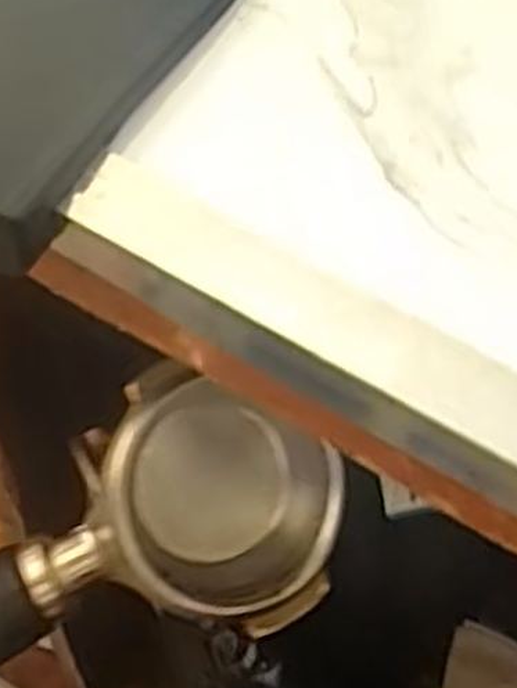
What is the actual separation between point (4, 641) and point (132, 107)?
0.17 m

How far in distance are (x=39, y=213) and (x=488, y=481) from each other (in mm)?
103

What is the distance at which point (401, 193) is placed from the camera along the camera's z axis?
0.719 feet

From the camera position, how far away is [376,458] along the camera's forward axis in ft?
0.75

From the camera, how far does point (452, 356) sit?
203 mm

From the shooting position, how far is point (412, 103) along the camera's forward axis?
0.23m

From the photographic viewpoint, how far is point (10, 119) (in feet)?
0.70

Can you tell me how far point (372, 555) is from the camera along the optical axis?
47.6 cm

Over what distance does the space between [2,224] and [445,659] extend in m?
0.34

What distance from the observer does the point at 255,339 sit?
8.15 inches

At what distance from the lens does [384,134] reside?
0.23m

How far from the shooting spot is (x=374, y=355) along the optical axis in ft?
0.66

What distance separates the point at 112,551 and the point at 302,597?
0.185 ft

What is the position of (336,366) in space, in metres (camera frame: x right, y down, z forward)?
(0.015, 0.004, 0.200)

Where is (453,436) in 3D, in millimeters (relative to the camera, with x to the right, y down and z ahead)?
(37, 17, 196)

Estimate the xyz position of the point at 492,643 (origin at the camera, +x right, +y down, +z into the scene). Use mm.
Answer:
(102, 128, 468)

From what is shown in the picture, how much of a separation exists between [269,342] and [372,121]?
0.193ft
